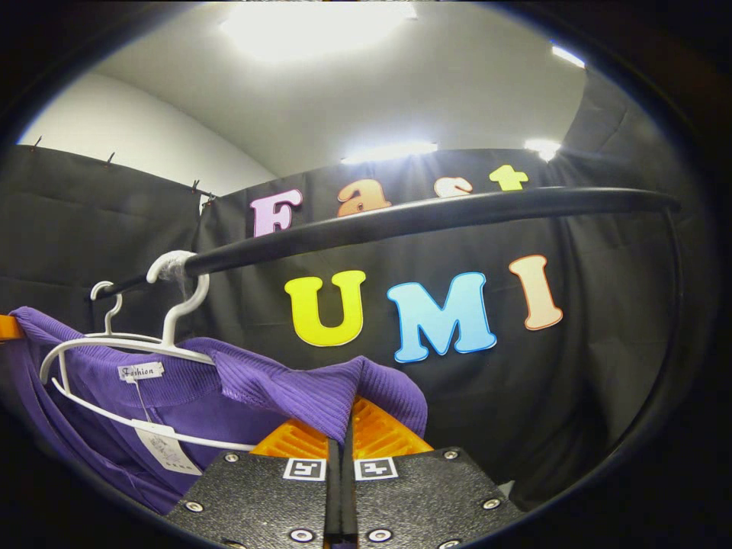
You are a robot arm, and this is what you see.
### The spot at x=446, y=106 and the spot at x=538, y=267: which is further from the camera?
The spot at x=446, y=106

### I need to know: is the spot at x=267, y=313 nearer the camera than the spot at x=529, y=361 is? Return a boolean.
False

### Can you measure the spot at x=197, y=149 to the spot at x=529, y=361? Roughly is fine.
2.95m

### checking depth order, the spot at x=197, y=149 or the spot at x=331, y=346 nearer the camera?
The spot at x=331, y=346

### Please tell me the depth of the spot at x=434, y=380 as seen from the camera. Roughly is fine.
0.71m

